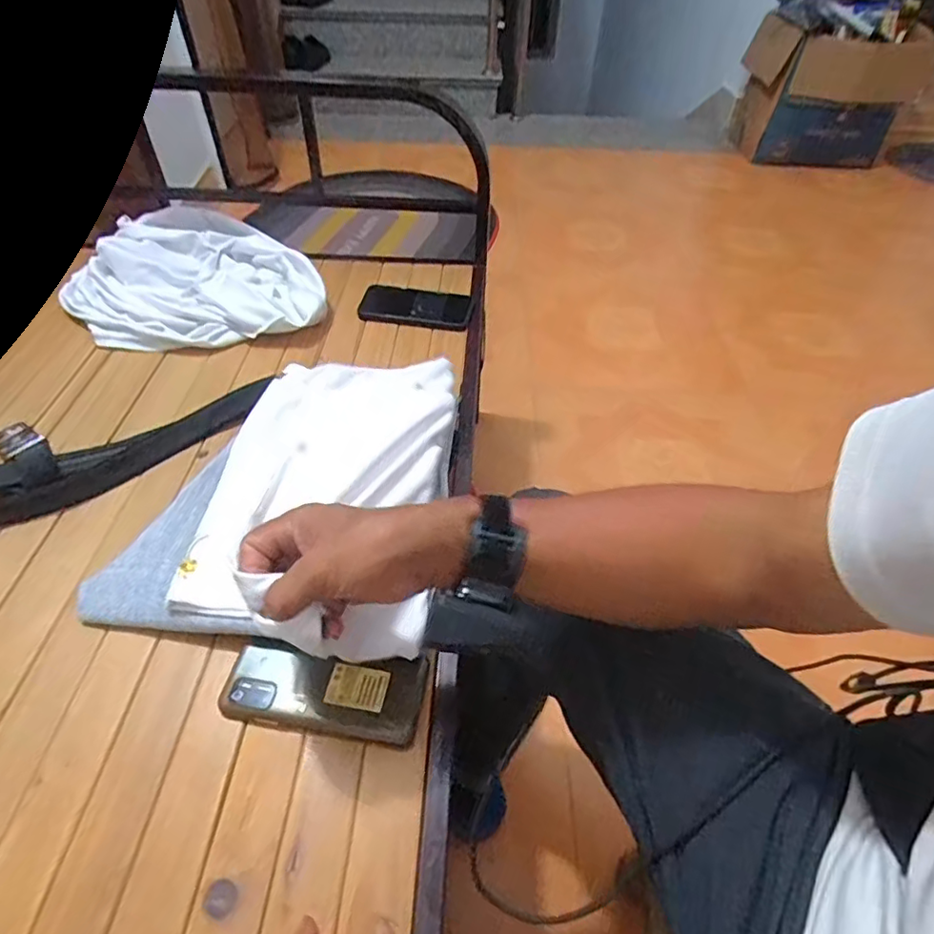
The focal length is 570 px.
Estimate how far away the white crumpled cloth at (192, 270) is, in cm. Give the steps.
Edges: (58, 294), (324, 282)
Actual size across the line of sight: about 39.7 cm
Apparent size = sqrt((324 - 58)^2 + (294 - 282)^2) = 266 px
Depth = focal length * actual size / apparent size = 570 * 39.7 / 266 = 85.1 cm
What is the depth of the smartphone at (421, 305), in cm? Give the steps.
Edges: (360, 302), (470, 314)
Actual size across the line of sight: about 16.3 cm
Apparent size = sqrt((470 - 360)^2 + (314 - 302)^2) = 111 px
Depth = focal length * actual size / apparent size = 570 * 16.3 / 111 = 83.7 cm
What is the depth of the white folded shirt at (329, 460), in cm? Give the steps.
Edges: (321, 364), (321, 657)
Actual size across the line of sight: about 29.1 cm
Apparent size = 657 - 364 = 293 px
Depth = focal length * actual size / apparent size = 570 * 29.1 / 293 = 56.6 cm
